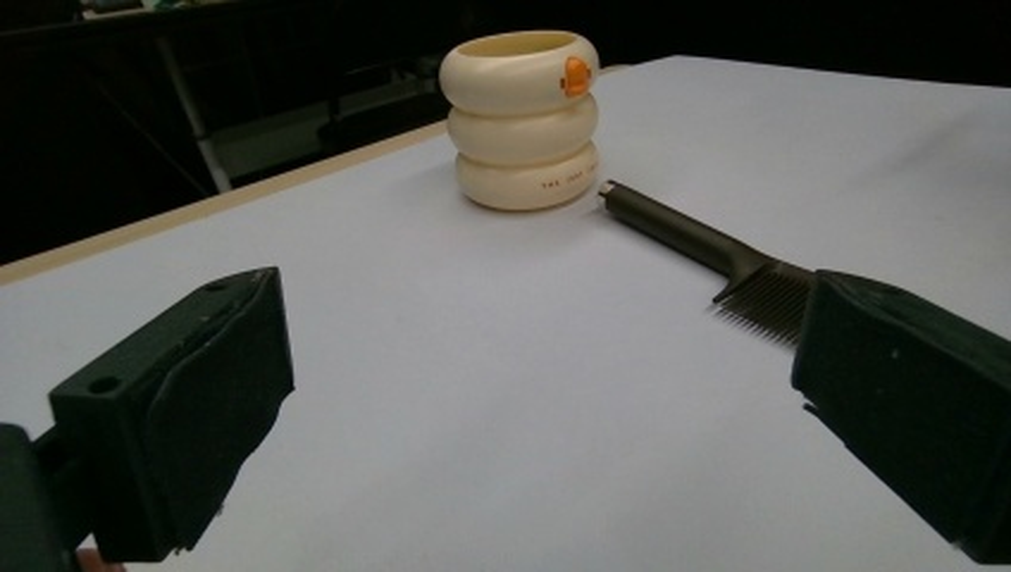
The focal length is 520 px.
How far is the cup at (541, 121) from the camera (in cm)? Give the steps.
Real span ≈ 9.5 cm
Endpoints: (449, 121), (597, 121)
Span in pixels = 597 - 449 = 148 px
Depth = focal length · real span / span in pixels = 520 · 9.5 / 148 = 33.4 cm
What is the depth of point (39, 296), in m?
0.309
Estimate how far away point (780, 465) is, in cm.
17.7
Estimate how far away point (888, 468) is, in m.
0.073
